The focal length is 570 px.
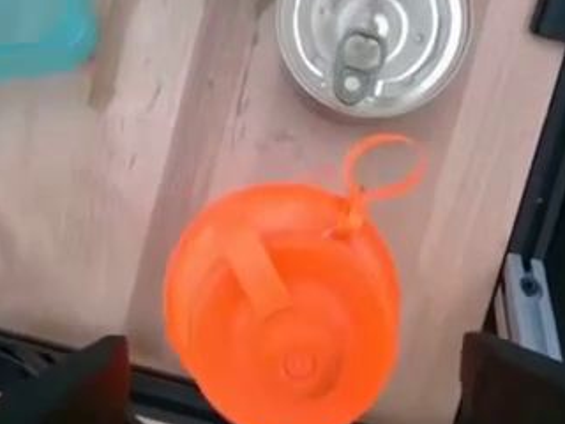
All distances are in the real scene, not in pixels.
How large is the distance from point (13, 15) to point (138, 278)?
15.4cm

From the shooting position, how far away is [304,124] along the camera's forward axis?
11.92 inches

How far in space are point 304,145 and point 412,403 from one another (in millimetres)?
149

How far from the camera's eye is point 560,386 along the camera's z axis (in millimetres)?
82

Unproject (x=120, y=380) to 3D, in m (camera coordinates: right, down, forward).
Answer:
(-0.029, 0.030, 0.098)

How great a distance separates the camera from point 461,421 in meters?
0.298

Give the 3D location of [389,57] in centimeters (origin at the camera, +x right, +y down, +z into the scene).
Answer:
(4.6, -6.7, 26.1)

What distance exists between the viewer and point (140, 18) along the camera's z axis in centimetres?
30.1

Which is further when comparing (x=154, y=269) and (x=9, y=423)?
(x=154, y=269)

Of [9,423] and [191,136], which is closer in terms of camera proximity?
[9,423]

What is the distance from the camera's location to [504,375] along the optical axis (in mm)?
93

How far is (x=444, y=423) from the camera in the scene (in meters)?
0.307

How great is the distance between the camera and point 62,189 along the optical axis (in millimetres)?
302

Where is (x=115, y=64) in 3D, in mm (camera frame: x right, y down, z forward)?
(-88, -77, 301)

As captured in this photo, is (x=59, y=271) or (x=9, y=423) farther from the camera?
(x=59, y=271)

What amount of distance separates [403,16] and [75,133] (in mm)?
173

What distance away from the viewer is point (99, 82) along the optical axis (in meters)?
0.301

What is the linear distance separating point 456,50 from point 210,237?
176 millimetres

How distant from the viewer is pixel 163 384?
0.288 m

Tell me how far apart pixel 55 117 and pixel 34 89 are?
0.061ft

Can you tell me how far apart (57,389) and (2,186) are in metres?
0.257
